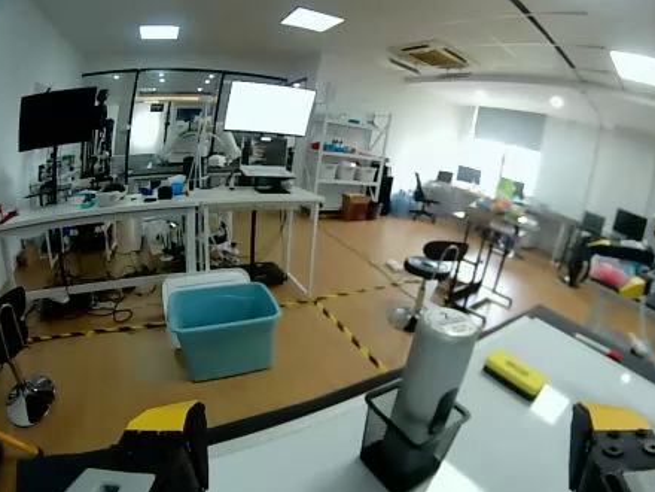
distance from the spot at pixel [605, 154] to the spot at pixel [407, 163]? (Unit: metres)
Roughly 3.47 m.

In three-dimensional space, how far apart are the spot at pixel [319, 321] and the spot at pixel [615, 281]? (Unit: metres)
Roughly 1.75 m.

How far does the camera sit from the spot at pixel [615, 281]? (Unit: metres)
Roughly 1.00 m.

Which is further into the scene, the spot at pixel [407, 163] or the spot at pixel [605, 154]?
The spot at pixel [407, 163].

If I'm looking through this camera, how far away is the spot at pixel [221, 242]? (Unit: metres)
Roughly 2.96 m.

